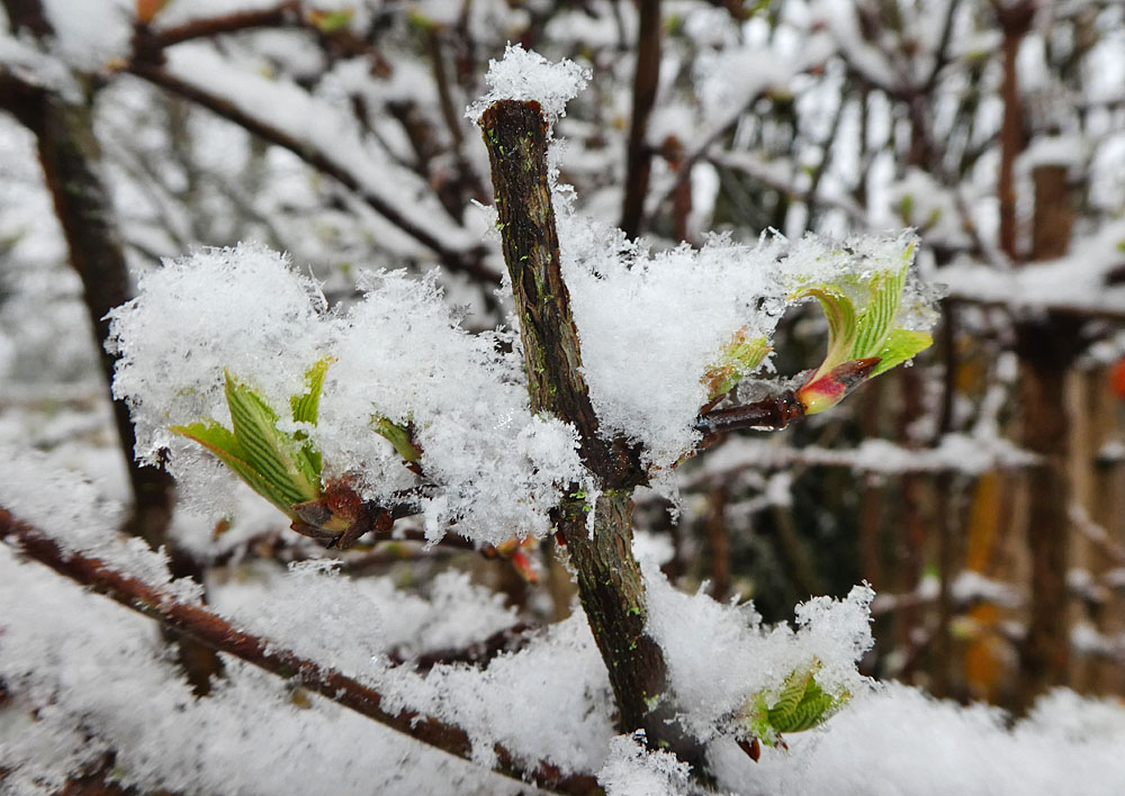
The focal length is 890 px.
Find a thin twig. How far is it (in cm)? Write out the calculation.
Pixel: (324, 165)
Edge pixels: (135, 61), (496, 277)
Span in pixels = √((496 - 135)² + (277 - 61)²) = 421 px
True span ≈ 14.0 cm
Distance from the camera = focal length × true span / span in pixels = 890 × 14.0 / 421 = 29.6 cm
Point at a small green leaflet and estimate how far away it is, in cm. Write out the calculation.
Pixel: (860, 331)
Edge pixels: (808, 414), (911, 243)
Span in pixels = √((911 - 808)² + (414 - 243)²) = 200 px
True span ≈ 2.8 cm
Distance from the camera = focal length × true span / span in pixels = 890 × 2.8 / 200 = 12.5 cm
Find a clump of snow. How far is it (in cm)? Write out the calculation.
Pixel: (360, 387)
Edge pixels: (117, 309), (583, 471)
Span in pixels = √((583 - 117)² + (471 - 309)²) = 493 px
True span ≈ 6.3 cm
Distance from the camera = focal length × true span / span in pixels = 890 × 6.3 / 493 = 11.4 cm
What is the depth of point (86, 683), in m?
0.12
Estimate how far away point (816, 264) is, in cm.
11.9
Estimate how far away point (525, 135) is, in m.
0.10
